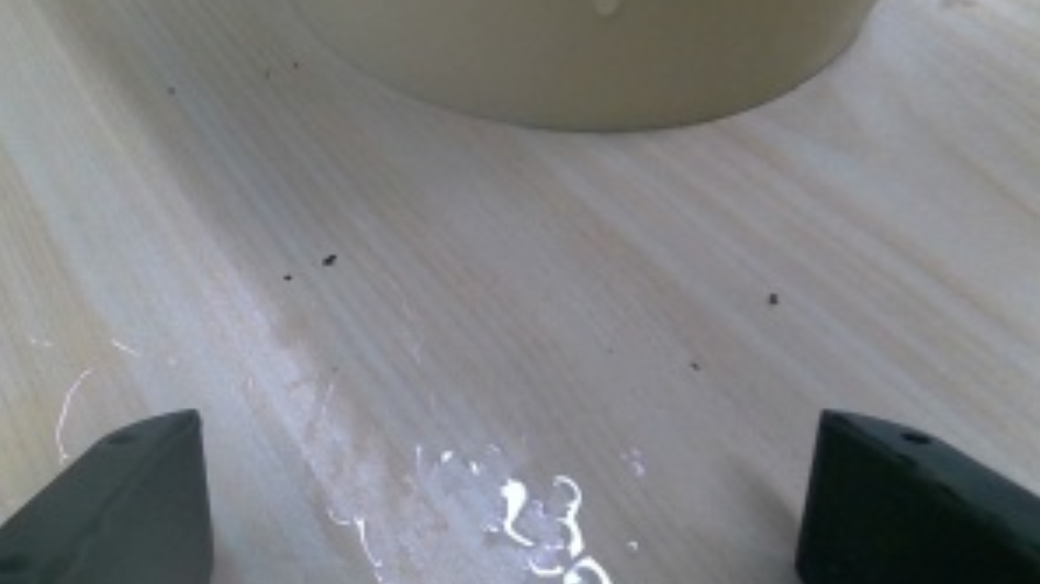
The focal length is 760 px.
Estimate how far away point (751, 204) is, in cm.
13.3
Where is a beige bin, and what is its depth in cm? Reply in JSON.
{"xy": [544, 57], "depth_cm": 12.9}
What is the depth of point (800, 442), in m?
0.11
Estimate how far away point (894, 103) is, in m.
0.14
